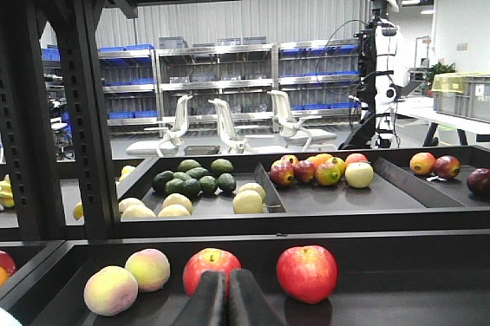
The z-distance from the camera to the apple located at (307, 268) is sixty-seven centimetres.
The real-world width of the apple located at (307, 268) is close to ten centimetres.
